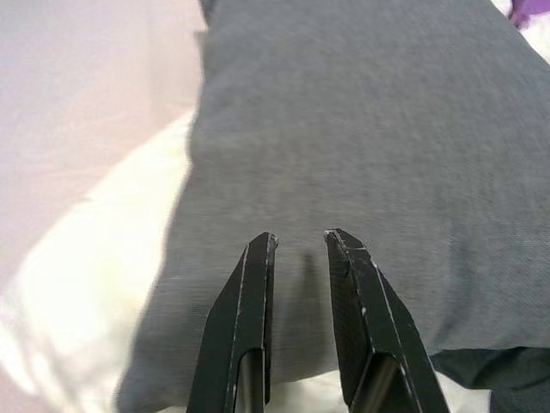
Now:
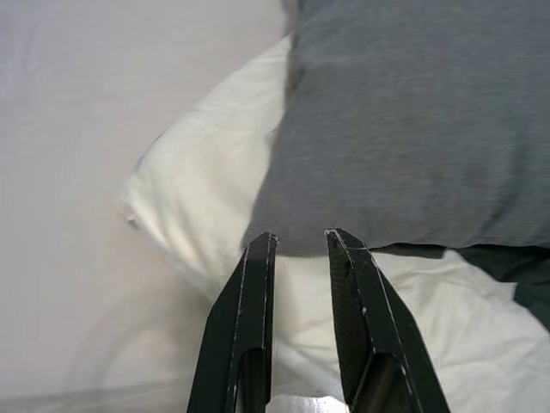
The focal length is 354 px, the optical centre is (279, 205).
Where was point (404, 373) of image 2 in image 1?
on the gripper
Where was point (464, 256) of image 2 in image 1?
hidden
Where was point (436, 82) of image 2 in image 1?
[347, 163]
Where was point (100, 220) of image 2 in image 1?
out of view
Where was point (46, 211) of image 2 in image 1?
out of view
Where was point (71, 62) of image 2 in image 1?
out of view
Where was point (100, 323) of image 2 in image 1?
out of view
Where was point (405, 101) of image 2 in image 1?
[309, 192]
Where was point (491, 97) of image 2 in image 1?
[416, 179]
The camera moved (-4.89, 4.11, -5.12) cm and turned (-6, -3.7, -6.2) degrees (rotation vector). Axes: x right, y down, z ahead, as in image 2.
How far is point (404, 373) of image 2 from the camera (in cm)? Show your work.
In image 1: it moves with the camera, so can't triangulate
Depth ≈ 6.3 cm
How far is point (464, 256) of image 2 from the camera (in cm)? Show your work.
In image 1: hidden, so can't triangulate
Depth ≈ 26.1 cm
